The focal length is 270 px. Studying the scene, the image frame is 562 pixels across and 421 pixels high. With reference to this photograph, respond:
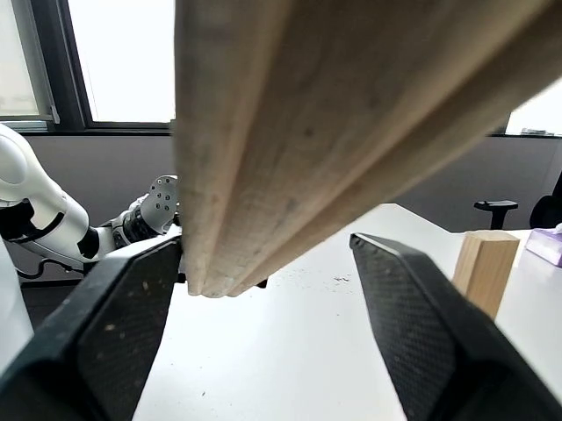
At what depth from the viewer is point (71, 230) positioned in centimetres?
33.2

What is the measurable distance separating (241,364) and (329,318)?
0.160m

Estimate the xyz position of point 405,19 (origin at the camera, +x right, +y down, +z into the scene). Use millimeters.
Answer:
(20, -32, 41)

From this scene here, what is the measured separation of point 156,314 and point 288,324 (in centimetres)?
38.0

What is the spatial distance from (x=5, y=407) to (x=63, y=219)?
35.2cm

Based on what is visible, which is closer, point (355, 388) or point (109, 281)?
point (109, 281)

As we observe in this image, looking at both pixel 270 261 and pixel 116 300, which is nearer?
pixel 116 300

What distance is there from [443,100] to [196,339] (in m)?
0.431

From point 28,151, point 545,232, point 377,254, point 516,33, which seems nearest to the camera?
point 516,33

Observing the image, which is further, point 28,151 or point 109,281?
point 28,151

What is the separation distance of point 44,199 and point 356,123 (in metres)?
0.367

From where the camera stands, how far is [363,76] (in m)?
0.060

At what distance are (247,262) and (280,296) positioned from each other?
0.410 m

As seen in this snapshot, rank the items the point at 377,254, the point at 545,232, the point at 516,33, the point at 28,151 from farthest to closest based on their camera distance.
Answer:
1. the point at 545,232
2. the point at 28,151
3. the point at 377,254
4. the point at 516,33

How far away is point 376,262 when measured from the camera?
8.5cm

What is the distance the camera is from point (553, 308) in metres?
0.455

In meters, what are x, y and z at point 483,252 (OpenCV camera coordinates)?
(0.148, 0.019, 0.192)

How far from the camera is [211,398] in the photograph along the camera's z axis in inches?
12.56

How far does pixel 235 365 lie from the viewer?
360 mm

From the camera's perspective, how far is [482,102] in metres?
0.048

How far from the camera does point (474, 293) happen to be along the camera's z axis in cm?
20.1

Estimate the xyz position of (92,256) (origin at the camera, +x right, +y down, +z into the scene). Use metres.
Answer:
(-0.250, 0.042, 0.362)

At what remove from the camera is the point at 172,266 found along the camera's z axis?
90mm
